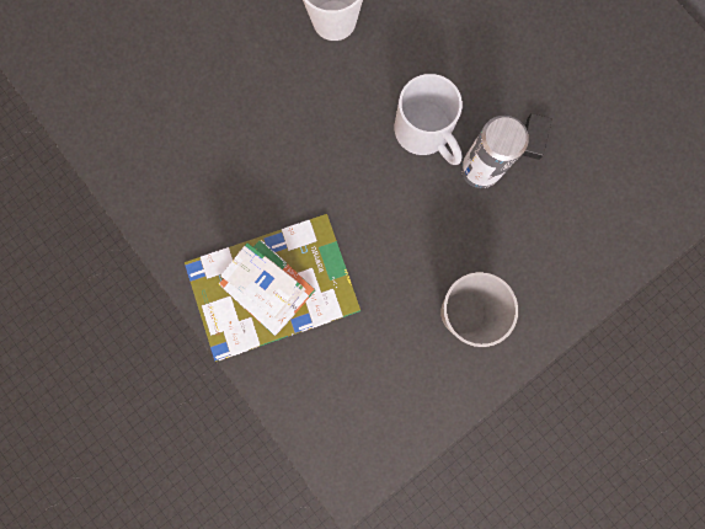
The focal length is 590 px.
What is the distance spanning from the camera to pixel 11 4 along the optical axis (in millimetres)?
815

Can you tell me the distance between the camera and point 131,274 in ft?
4.860

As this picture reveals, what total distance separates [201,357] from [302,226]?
0.806 meters

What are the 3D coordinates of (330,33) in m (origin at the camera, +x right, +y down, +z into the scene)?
(-0.030, -0.311, 0.784)

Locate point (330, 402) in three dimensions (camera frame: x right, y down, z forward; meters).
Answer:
(-0.028, 0.176, 0.749)

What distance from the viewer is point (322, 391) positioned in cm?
75.1

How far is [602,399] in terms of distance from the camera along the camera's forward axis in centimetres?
144.5

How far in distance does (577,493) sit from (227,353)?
1.063 m

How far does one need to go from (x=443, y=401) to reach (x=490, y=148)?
322mm

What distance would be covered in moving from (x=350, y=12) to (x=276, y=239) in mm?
301

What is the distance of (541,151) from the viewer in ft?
2.521

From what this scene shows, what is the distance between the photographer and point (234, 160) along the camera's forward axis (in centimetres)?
78.8

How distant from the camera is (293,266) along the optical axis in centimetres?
76.1

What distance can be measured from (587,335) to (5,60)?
4.378 ft

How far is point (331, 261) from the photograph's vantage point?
762mm

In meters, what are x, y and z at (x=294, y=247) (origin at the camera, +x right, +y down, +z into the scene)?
(-0.076, -0.022, 0.764)

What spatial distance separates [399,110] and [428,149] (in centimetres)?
7.7

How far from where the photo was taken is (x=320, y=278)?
0.759 meters
